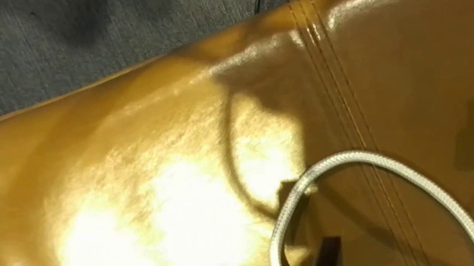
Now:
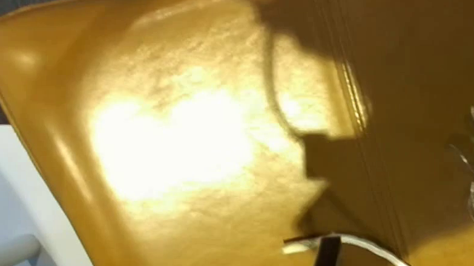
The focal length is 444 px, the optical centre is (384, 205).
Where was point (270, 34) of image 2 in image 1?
[262, 111]
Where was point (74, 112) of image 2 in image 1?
[38, 244]
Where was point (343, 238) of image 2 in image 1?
out of view
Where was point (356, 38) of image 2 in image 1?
[363, 100]
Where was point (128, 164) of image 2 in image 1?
out of view
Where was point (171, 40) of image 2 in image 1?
[145, 138]
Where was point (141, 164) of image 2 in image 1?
out of view
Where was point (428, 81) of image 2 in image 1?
[456, 134]
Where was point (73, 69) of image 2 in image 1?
[32, 192]
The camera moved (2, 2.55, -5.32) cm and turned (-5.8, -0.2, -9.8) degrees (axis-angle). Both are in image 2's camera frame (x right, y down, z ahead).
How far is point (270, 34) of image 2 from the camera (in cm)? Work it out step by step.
Match in image 1: (262, 111)
Lens distortion: small
Corrected for the turn = (262, 111) rotated by (5.8, 0.2, 9.8) degrees = (282, 43)
Parallax in x = 282 - 270 = 12 px
Pixels from centre = 282 - 384 = -102 px
Depth = (focal length * move right - pixels from centre * move ahead) / parallax = (444 * 2 - (-102) * (-5.32)) / 12 = (888 - 542.64) / 12 = 345.36 / 12 = 28.8 cm
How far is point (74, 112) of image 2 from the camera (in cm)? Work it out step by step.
Match in image 1: (38, 244)
Lens distortion: small
Corrected for the turn = (38, 244) rotated by (5.8, 0.2, 9.8) degrees = (42, 140)
Parallax in x = 42 - 74 = -32 px
Pixels from centre = 42 - 384 = -342 px
Depth = (focal length * move right - pixels from centre * move ahead) / parallax = (444 * 2 - (-342) * (-5.32)) / (-32) = (888 - 1819.44) / (-32) = -931.44 / (-32) = 29.1 cm
